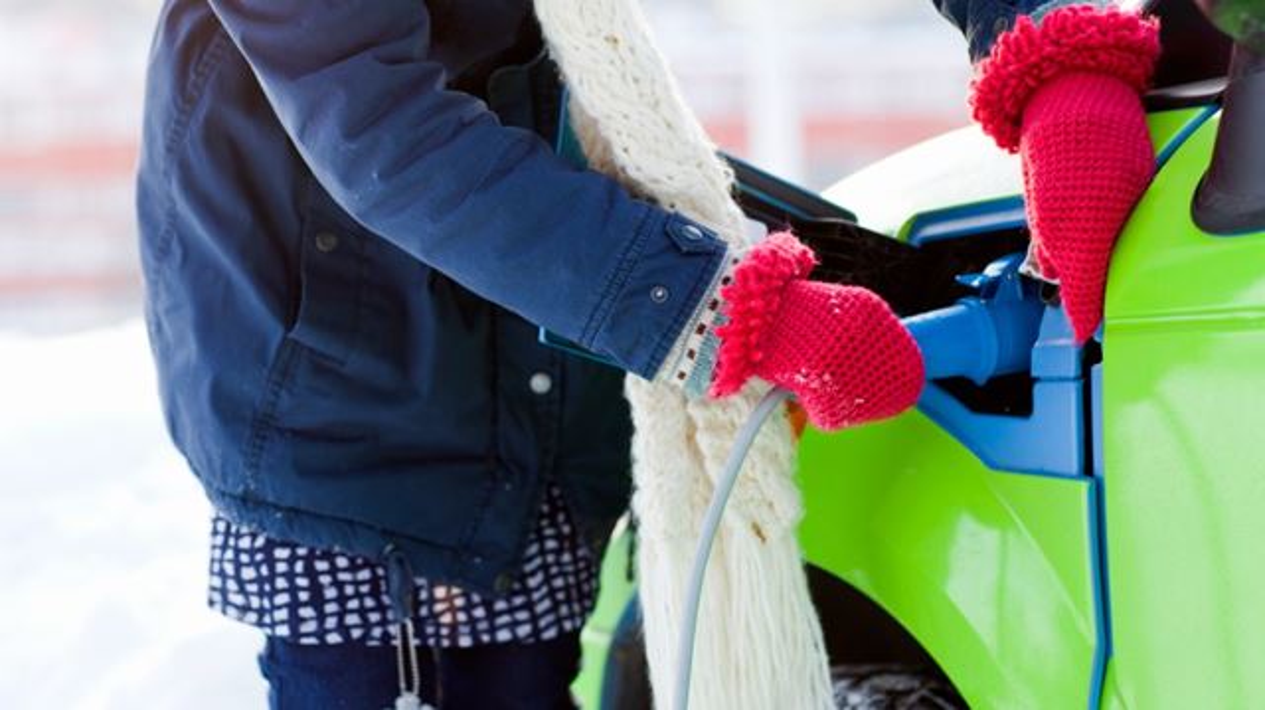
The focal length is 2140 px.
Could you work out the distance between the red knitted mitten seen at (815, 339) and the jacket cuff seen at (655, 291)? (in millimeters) 159mm
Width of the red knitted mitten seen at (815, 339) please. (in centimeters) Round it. 9cm
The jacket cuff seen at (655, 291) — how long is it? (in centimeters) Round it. 13cm
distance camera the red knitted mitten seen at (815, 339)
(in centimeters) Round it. 170cm
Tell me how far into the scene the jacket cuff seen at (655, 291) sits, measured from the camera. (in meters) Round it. 1.79m
